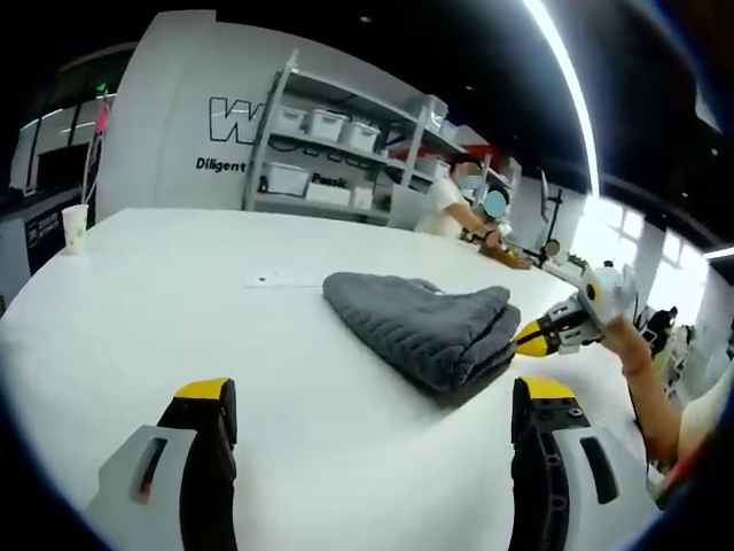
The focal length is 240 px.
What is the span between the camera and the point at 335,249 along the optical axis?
59.4 centimetres

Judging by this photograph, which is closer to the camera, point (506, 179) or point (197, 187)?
point (197, 187)

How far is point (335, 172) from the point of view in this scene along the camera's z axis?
8.701ft

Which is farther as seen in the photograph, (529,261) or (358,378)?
(529,261)

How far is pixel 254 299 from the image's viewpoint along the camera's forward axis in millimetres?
287

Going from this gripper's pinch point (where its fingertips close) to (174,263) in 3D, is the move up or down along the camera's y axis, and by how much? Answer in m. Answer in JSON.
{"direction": "up", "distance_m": 0.069}

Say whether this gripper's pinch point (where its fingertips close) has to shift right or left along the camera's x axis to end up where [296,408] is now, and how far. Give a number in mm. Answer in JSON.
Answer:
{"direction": "left", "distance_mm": 55}

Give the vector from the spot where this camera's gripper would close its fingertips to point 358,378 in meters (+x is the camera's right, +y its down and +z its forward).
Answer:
(-0.010, 0.045, 0.087)

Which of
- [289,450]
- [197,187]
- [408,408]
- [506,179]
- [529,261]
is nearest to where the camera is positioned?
[289,450]

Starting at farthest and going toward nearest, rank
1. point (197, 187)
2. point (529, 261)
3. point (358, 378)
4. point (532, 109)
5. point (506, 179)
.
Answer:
1. point (506, 179)
2. point (532, 109)
3. point (197, 187)
4. point (529, 261)
5. point (358, 378)

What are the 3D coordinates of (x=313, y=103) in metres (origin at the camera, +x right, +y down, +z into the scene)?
(-0.623, -1.828, 2.087)

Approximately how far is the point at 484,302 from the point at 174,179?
261.5 centimetres

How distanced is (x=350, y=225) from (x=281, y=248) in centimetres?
52.8

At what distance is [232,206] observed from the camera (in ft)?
6.999

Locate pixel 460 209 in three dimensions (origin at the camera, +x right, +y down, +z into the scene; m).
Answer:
(0.549, -0.406, 1.406)

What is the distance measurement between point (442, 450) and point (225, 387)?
159 millimetres

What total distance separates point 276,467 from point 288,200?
213.3 cm

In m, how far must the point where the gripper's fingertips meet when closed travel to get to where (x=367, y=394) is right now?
0.087

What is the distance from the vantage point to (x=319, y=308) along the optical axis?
314mm

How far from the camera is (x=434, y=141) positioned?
2.757 m

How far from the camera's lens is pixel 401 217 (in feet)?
5.891

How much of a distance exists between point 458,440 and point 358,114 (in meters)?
3.097

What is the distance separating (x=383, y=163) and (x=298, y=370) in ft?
9.736

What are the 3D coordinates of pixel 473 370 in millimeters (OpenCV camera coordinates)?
(101, 95, 215)

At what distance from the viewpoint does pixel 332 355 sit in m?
0.233

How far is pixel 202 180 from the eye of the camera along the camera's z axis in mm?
1833

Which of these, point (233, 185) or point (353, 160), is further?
point (353, 160)
